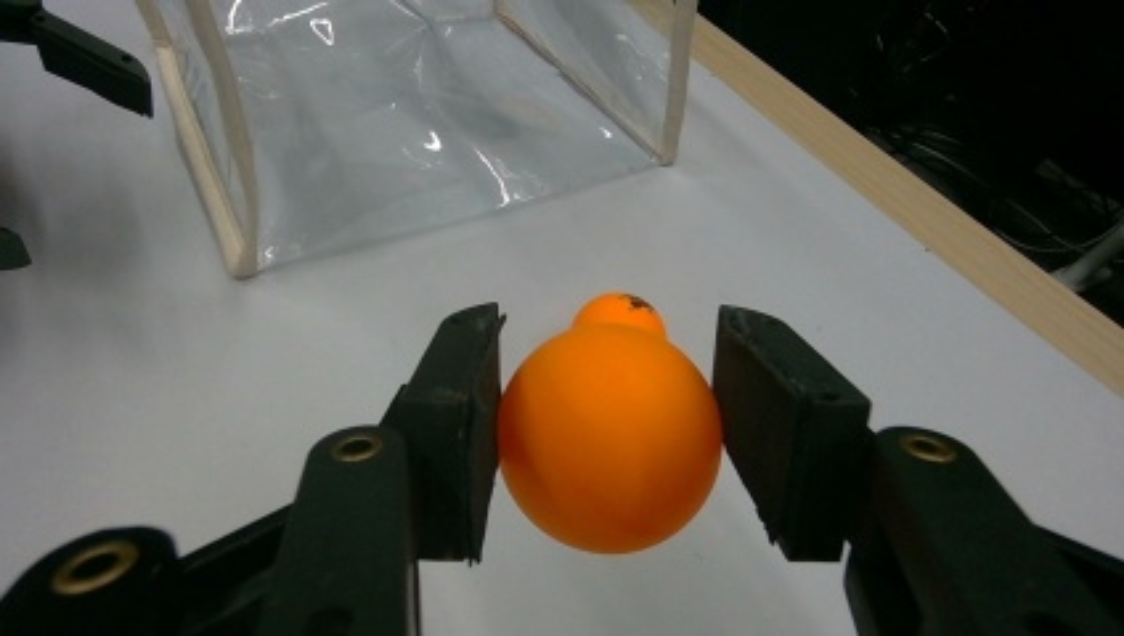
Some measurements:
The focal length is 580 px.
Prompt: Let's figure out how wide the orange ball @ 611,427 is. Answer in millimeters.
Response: Around 34 mm

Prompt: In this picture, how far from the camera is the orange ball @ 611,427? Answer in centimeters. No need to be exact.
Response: Around 8 cm

